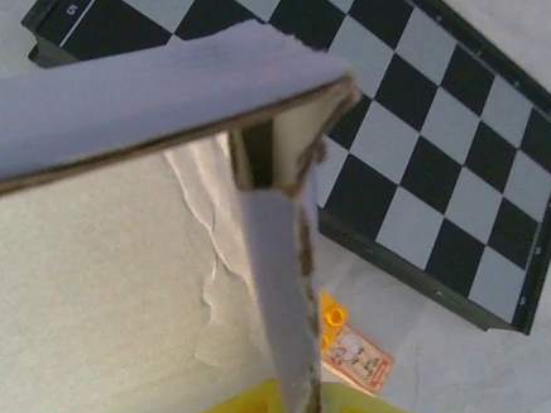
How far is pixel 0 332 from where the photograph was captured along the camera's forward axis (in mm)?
255

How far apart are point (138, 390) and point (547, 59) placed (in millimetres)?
431

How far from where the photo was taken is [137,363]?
0.28 meters

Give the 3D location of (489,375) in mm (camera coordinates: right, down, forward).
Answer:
(164, 129, 367)

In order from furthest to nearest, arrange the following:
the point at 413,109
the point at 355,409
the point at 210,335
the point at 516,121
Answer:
the point at 516,121 > the point at 413,109 > the point at 210,335 > the point at 355,409

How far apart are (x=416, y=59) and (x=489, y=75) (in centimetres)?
6.5

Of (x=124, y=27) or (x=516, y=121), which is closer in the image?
(x=124, y=27)

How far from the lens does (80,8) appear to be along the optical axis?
0.830 feet

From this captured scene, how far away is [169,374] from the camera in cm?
28.2

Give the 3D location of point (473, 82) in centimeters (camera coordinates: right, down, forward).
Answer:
(14.0, -8.7, 34.7)

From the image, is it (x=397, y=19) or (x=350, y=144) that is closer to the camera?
(x=350, y=144)

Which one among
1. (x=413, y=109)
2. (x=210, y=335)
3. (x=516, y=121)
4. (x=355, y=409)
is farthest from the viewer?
(x=516, y=121)

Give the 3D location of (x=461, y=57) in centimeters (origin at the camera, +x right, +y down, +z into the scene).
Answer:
(13.1, -10.5, 34.5)

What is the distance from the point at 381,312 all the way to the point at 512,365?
13.0 centimetres

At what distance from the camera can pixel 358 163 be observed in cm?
30.1

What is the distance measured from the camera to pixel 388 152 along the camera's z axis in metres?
0.31

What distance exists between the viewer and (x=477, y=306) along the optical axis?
322mm

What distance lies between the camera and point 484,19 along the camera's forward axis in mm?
415

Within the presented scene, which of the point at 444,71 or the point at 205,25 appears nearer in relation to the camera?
the point at 205,25

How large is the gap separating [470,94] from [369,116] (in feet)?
0.29

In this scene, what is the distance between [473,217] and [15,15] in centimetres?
30.2

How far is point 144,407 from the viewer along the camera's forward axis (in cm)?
27.4

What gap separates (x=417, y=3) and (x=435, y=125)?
0.09m
